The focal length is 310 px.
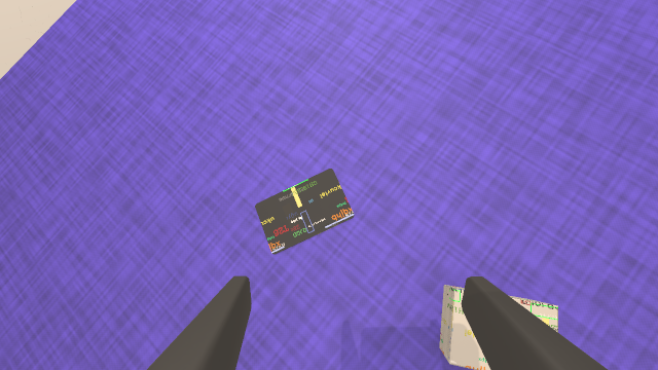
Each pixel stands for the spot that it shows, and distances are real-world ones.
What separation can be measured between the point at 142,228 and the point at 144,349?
0.12 meters

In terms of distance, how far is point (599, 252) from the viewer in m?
0.24

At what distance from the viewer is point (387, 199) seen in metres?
0.28

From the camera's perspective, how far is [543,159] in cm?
26.8

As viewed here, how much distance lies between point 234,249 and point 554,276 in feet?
0.91

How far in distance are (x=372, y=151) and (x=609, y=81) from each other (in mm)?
217

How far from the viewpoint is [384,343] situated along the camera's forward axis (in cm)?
25.5

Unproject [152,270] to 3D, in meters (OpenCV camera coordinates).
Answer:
(-0.177, 0.086, 0.309)

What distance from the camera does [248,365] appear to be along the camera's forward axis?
27.0 centimetres

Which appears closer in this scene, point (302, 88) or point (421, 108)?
point (421, 108)

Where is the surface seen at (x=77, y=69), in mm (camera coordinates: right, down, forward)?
(-327, -151, 400)

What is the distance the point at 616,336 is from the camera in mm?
228

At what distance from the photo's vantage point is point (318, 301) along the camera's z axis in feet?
0.89

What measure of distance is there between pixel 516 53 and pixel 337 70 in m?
0.17

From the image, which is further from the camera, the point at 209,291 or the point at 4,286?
the point at 4,286

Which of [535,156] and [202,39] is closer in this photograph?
[535,156]

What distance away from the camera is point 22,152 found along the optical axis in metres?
0.38
